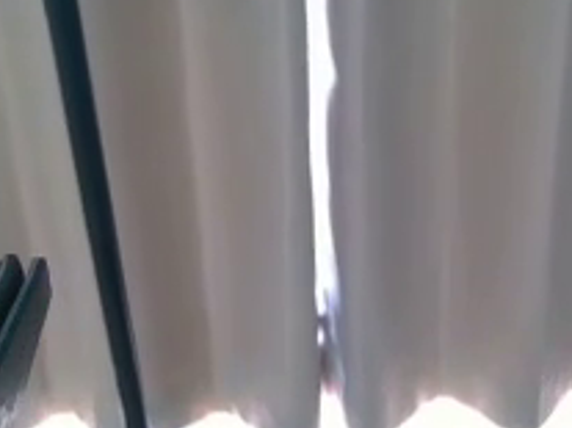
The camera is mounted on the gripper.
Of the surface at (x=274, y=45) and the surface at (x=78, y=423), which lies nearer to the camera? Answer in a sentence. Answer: The surface at (x=274, y=45) is closest.
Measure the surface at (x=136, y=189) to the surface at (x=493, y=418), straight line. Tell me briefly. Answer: About 19.2 in, straight-line.
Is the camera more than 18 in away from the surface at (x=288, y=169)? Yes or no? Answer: Yes.
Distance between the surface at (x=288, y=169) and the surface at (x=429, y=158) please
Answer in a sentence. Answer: That's roughly 5.4 in.
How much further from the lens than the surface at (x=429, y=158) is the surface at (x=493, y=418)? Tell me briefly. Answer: 6.3 in farther.
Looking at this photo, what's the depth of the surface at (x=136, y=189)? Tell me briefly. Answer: 35.6 in, roughly.
